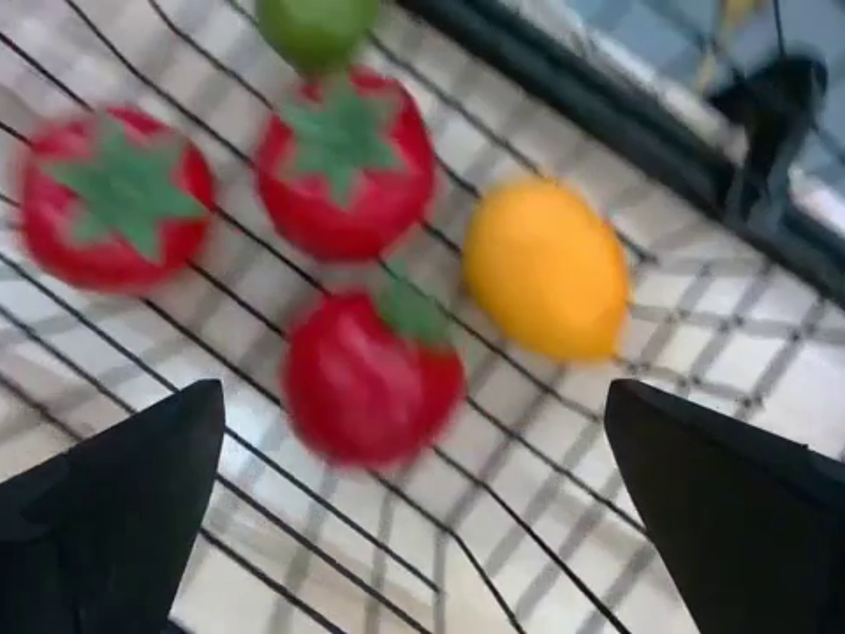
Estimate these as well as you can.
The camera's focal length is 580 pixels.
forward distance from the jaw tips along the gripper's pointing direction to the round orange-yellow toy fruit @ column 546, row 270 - 3.8 inches
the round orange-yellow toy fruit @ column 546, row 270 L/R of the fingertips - right
